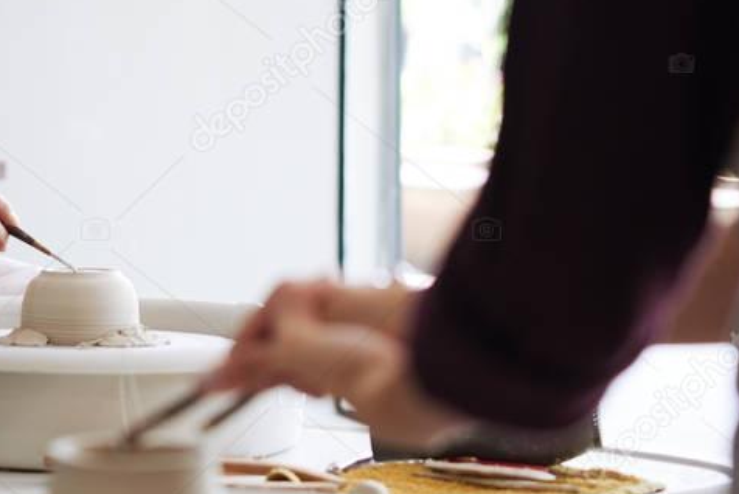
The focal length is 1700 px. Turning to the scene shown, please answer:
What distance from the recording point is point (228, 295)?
409cm

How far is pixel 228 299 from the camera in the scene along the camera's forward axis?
422 centimetres

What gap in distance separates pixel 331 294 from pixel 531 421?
163 mm

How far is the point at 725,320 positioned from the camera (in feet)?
2.91

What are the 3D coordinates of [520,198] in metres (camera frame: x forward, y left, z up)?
(0.63, -0.06, 0.02)

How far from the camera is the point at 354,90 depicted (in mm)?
4336

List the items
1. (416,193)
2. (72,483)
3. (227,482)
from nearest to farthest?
1. (72,483)
2. (227,482)
3. (416,193)

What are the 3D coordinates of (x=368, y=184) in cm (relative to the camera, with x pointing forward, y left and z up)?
(440, 0, 16)

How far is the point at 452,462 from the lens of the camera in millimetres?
1574

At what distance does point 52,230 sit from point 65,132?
0.72 ft

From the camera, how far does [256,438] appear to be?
1566 millimetres

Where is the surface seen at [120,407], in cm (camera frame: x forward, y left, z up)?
(142, 21, -13)

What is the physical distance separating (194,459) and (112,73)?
122 inches

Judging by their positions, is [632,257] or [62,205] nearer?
[632,257]

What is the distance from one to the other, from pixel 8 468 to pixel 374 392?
845mm

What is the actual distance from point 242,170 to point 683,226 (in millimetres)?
3502

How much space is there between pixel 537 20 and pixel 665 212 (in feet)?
0.28

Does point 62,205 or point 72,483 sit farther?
point 62,205

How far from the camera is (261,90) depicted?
4.10 meters

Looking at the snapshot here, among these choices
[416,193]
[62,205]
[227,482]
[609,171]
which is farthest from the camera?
[416,193]

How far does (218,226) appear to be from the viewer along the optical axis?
13.3 feet

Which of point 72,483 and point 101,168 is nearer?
point 72,483

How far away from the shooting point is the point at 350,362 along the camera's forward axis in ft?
2.29
